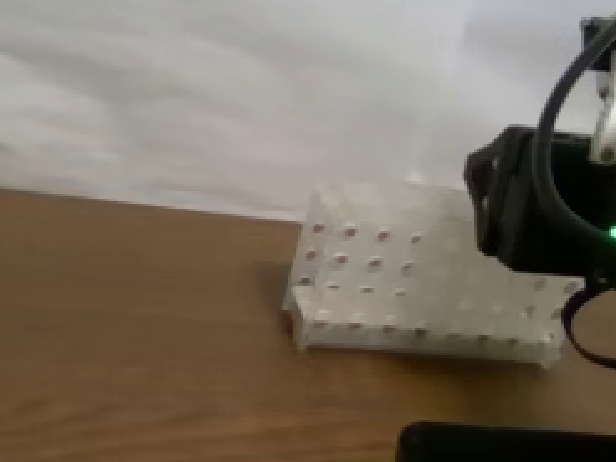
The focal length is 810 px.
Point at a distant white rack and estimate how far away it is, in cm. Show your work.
Position in the image: (423, 286)
Opposite edges: (426, 353), (438, 187)
Span in the image = √((438 − 426)² + (353 − 187)²) = 166 px
Actual span ≈ 10.6 cm
Depth = focal length × actual span / span in the image = 810 × 10.6 / 166 = 51.7 cm
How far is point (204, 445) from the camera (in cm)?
40.5
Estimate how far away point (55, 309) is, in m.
0.489
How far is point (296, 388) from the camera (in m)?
0.464
